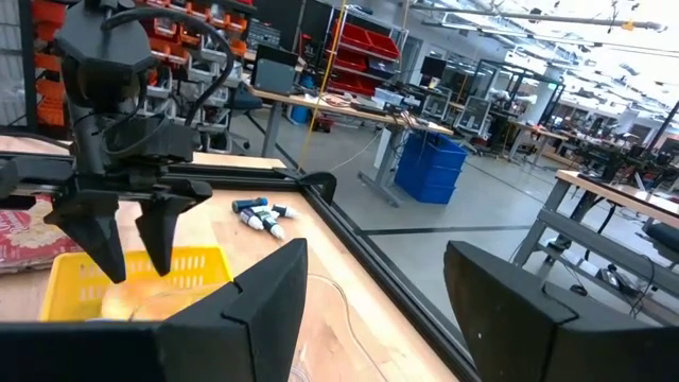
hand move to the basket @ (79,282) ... 261 mm to the left, 139 mm down and 176 mm forward
